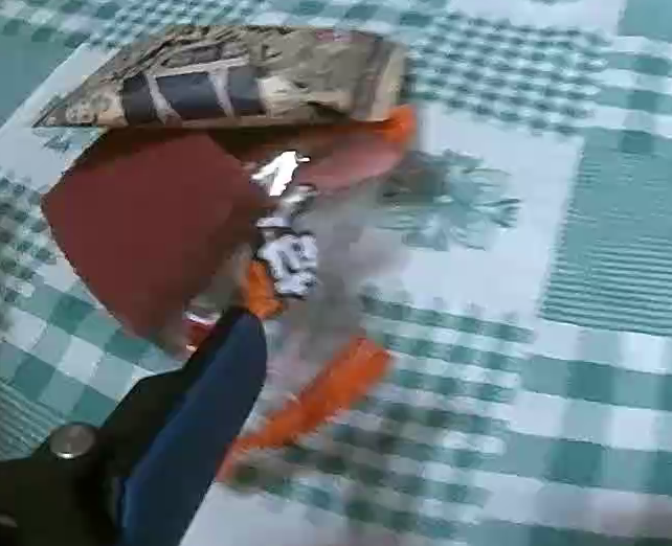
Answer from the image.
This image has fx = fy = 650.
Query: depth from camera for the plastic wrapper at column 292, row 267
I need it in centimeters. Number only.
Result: 16.8
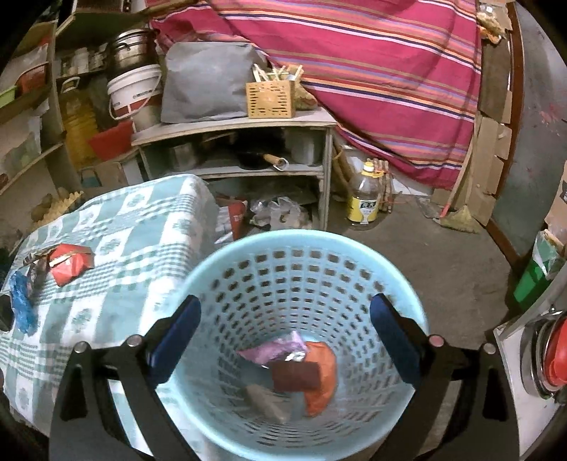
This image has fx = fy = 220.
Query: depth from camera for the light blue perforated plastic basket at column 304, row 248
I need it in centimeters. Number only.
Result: 27.8
